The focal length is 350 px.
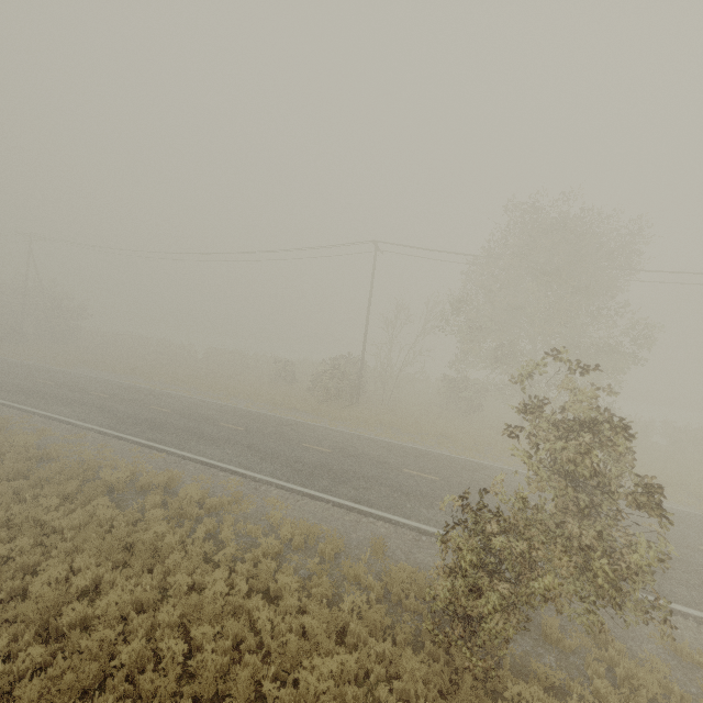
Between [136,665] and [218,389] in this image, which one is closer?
[136,665]

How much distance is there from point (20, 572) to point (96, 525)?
1.60 metres

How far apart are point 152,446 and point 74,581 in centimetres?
800

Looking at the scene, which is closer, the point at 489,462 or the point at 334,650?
the point at 334,650

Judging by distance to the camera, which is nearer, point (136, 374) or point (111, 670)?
point (111, 670)

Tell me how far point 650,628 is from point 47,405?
2605cm

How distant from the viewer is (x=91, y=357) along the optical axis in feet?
109

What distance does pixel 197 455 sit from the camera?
14.9 metres

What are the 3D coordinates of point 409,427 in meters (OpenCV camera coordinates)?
(3.51, 4.64, 21.38)

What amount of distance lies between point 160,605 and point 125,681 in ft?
4.90

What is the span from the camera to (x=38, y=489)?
1120 centimetres

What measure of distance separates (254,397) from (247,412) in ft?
11.8

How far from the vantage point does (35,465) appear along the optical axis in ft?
42.5

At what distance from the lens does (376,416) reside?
2266 cm

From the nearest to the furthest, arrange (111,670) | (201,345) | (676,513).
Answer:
(111,670) → (676,513) → (201,345)

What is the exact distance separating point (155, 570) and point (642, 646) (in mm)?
11277

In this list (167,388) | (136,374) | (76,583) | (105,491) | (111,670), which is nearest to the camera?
(111,670)

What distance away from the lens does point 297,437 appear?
17.8 meters

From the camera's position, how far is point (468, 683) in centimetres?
612

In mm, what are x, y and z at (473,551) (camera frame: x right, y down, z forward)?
(2089, 3420, 5996)

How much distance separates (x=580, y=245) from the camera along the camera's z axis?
19.6m

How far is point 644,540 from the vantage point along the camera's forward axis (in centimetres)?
640
